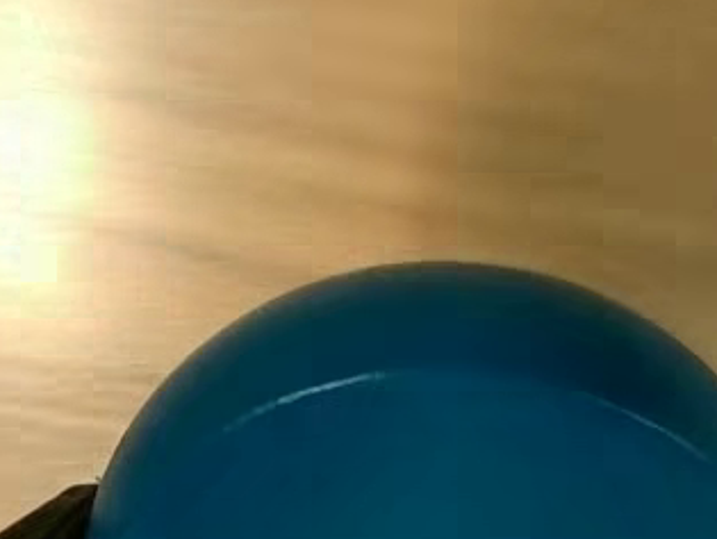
- Which of the surface at (28,226) and the surface at (274,510) is at the front, depth-wise? Tell me briefly.
- The surface at (274,510), I think.
- How far into the scene is the surface at (408,37), counting from the camera? (Unit: millimeters) Tell me briefly.
- Maybe 135 mm.
- Compute the depth of the surface at (344,178) in camera coordinates. (Unit: millimeters) Tell me briefly.
- 145 mm from the camera.
- I want to know how far the surface at (274,510) is from the surface at (42,314). (Unit: millimeters) Tell me briefly.
- About 101 mm apart.
- Could you work out the distance between the surface at (267,217) and the surface at (344,183)? (Unit: millimeters) Tell me briefly.
- roughly 14 mm
- Depth of the surface at (344,183) from the viewer? (Unit: millimeters) Tell me briefly.
- It's 146 mm away.
- How far away from the viewer does the surface at (267,217) sit? (Unit: millimeters) Tell me briefly.
- Estimated at 149 mm.
